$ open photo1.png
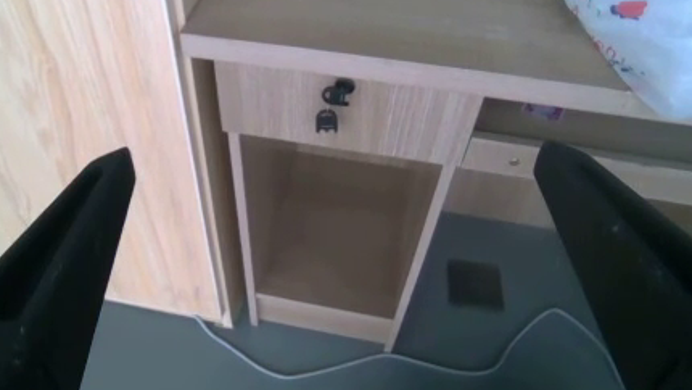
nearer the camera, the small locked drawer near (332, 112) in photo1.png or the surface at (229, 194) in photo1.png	The small locked drawer near (332, 112) in photo1.png
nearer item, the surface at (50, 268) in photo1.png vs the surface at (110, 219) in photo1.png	The surface at (50, 268) in photo1.png
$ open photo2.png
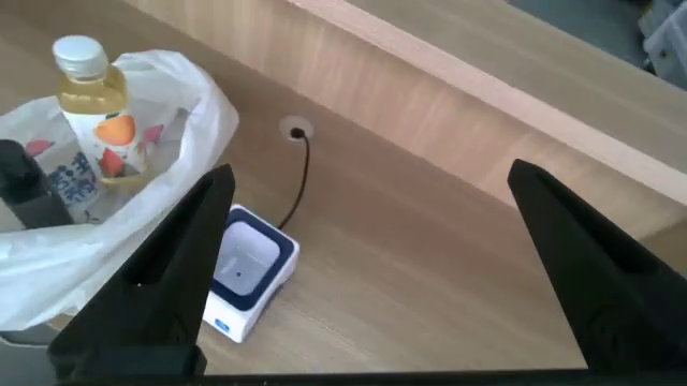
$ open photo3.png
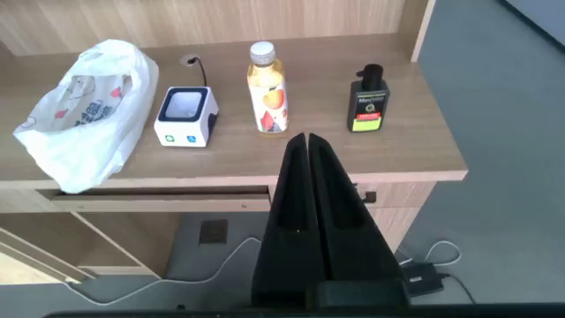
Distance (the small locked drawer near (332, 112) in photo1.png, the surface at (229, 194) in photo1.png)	27.7 centimetres
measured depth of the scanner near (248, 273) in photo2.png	38.0 centimetres
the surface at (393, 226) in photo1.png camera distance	107.9 centimetres
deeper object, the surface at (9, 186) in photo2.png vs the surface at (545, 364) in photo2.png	The surface at (545, 364) in photo2.png
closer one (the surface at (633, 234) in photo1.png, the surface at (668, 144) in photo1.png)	The surface at (633, 234) in photo1.png
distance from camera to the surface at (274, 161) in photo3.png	53.6 centimetres
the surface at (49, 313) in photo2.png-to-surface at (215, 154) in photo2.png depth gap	14.0 centimetres
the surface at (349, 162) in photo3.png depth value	52.7 centimetres
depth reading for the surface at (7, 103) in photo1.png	59.0 centimetres
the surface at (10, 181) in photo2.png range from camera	31.8 centimetres
